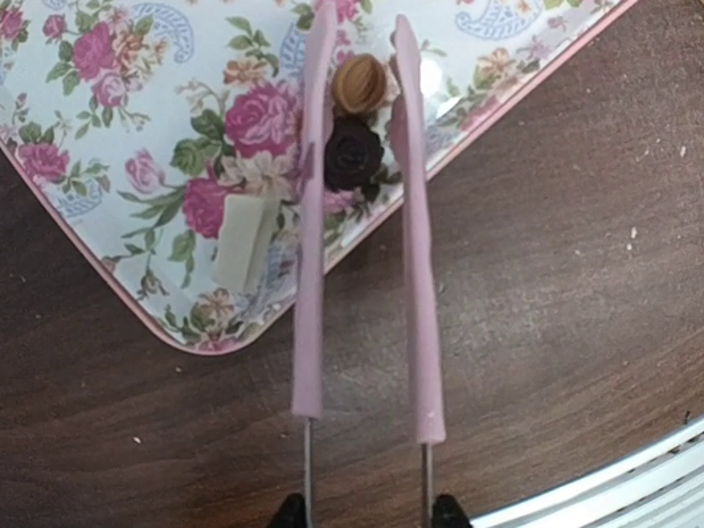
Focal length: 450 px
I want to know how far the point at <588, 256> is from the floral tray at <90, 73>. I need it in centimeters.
23.6 centimeters
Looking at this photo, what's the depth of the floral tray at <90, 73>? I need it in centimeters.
16.2 centimeters
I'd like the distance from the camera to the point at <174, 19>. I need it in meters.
0.158 meters
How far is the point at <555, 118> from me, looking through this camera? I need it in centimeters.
17.0 centimeters
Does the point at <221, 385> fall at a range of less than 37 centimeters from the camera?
yes
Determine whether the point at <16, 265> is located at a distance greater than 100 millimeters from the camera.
yes
